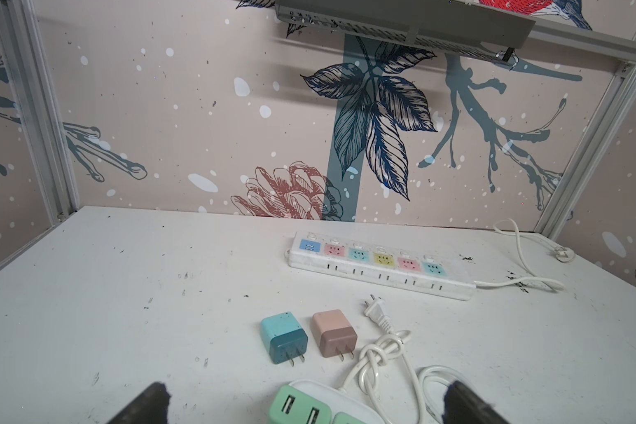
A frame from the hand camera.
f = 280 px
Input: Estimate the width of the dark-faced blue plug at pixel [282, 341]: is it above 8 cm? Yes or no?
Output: no
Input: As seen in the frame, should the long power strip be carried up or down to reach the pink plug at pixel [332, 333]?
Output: down
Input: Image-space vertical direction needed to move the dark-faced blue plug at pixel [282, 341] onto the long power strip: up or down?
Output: up
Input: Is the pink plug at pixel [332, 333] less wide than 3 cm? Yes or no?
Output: no
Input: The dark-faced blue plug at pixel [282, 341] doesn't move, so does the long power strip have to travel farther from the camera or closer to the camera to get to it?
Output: closer
